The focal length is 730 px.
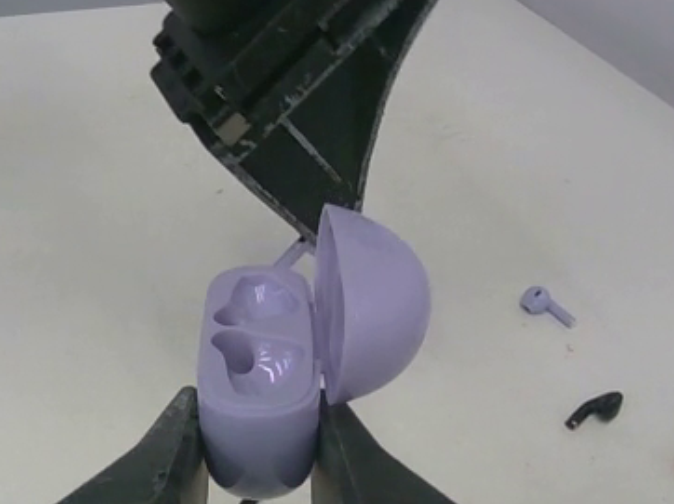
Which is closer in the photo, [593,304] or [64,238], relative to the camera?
[64,238]

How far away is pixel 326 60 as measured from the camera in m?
0.228

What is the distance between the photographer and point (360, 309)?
10.9 centimetres

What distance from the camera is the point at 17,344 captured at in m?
0.355

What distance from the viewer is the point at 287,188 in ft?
0.852

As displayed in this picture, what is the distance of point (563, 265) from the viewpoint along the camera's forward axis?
1.568ft

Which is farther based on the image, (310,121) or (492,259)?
(492,259)

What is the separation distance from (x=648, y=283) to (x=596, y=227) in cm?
5.6

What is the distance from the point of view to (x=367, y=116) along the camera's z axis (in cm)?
25.9

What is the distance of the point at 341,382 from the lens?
109mm

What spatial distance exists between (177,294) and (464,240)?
7.52 inches

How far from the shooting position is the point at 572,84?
26.56 inches

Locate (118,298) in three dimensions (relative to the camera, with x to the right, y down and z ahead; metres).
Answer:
(-0.121, 0.026, 0.391)

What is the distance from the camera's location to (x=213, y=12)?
220mm

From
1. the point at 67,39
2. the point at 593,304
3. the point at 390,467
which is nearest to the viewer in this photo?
the point at 390,467

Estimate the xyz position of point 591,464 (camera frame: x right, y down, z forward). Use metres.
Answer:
(0.125, 0.105, 0.360)

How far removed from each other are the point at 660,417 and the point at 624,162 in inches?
9.99

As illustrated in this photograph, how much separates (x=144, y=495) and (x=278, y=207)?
184 millimetres

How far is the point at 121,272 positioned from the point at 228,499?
15.7 cm

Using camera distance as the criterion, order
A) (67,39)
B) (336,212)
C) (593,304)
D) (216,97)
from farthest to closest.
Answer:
(67,39), (593,304), (216,97), (336,212)

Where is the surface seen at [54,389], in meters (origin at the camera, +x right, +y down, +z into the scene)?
(-0.138, 0.067, 0.338)

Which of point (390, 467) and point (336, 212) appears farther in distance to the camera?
point (336, 212)

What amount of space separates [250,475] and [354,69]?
0.164 metres
